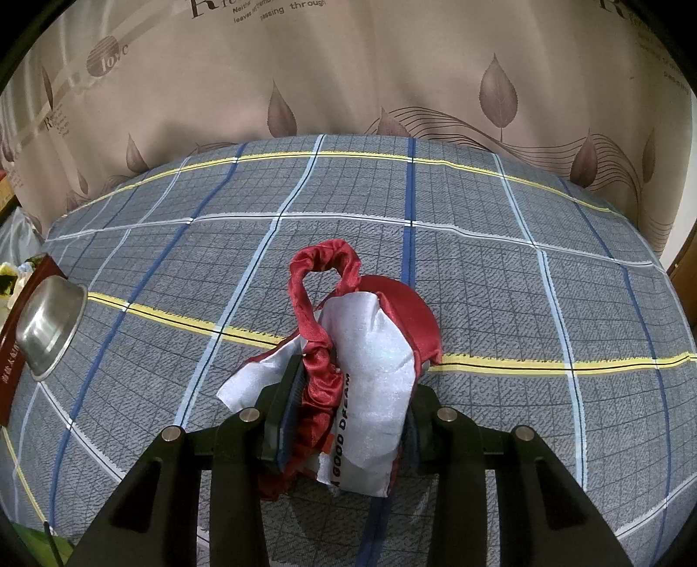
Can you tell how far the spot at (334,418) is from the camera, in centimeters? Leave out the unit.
9.1
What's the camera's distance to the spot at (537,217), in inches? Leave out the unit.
7.7
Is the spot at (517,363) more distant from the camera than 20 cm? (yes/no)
no
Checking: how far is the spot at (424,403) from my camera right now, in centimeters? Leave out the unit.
8.4
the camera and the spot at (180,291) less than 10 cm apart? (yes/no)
no
